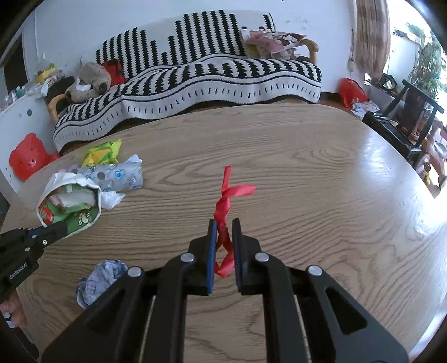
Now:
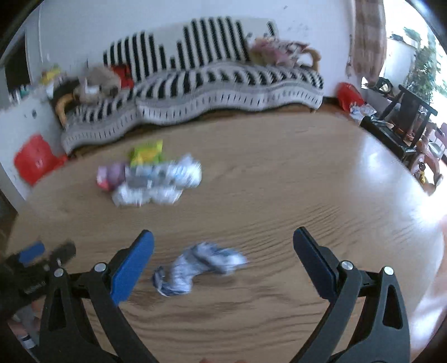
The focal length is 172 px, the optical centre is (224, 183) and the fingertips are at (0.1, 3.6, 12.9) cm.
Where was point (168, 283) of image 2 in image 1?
[83, 296]
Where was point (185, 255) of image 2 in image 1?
[96, 272]
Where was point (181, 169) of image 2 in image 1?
[121, 170]
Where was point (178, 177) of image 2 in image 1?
[118, 179]
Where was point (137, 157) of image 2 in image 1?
[88, 158]
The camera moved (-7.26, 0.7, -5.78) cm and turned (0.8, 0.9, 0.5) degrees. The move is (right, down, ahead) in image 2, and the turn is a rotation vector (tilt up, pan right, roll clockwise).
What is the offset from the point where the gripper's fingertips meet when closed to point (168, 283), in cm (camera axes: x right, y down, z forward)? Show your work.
Same point in image 1: (83, 296)
Lens distortion: too large to triangulate
Estimated depth ~ 14.2 cm
Right of the camera ~ -5.5 cm
Down from the camera ~ 9.8 cm
From the fingertips = (right, down, depth) - fingertips = (-5.5, 9.8, 14.2) - (0.1, 3.6, 12.9) = (-5.6, 6.2, 1.3) cm
Is that point where the fingertips would close? no
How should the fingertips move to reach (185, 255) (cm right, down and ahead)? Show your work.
Same point in image 1: (96, 272)
Lens distortion: too large to triangulate
Estimated depth ~ 15.8 cm
Right of the camera ~ -3.9 cm
Down from the camera ~ 7.3 cm
From the fingertips = (right, down, depth) - fingertips = (-3.9, 7.3, 15.8) - (0.1, 3.6, 12.9) = (-4.0, 3.7, 2.9) cm
Is that point where the fingertips would close? no
